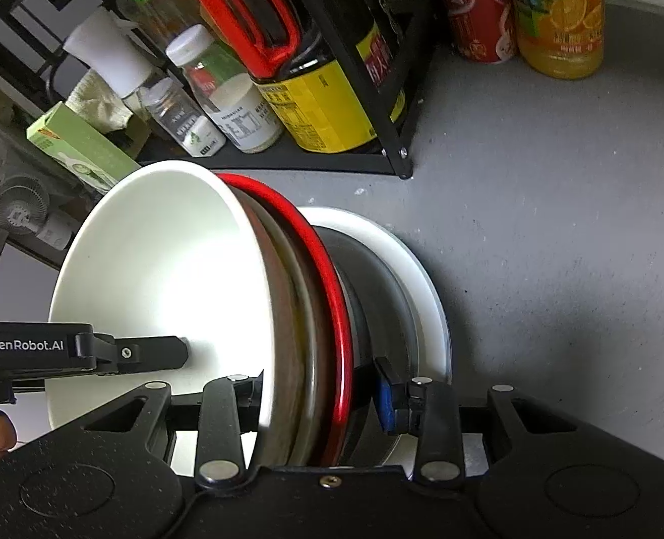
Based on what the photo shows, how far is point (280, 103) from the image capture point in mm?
238

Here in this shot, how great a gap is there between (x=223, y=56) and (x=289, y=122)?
92 millimetres

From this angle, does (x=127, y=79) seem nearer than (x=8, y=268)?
Yes

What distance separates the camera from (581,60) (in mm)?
220

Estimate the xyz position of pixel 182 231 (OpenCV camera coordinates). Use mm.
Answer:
(-77, -20, 182)

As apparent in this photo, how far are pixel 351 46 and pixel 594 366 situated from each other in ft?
0.724

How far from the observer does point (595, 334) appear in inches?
6.89

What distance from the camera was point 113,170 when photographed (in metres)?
0.389

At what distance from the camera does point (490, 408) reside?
3.28 inches

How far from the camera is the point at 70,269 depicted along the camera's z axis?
0.544ft

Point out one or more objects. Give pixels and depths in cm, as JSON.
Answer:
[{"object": "white bowl", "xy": [158, 272], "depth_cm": 19.5}, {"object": "black rack", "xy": [370, 151], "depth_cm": 26.3}, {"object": "orange juice bottle", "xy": [561, 5], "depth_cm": 18.2}, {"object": "red can", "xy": [476, 5], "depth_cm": 23.2}]

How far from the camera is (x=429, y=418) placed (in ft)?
0.252

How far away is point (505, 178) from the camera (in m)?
0.238

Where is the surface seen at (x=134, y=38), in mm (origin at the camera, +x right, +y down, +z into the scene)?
(-202, -240, 294)

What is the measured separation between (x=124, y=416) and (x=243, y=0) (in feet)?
0.716

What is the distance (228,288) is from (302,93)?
0.434 feet

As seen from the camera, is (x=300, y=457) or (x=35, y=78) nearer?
(x=300, y=457)

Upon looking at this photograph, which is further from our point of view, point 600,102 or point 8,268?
point 8,268
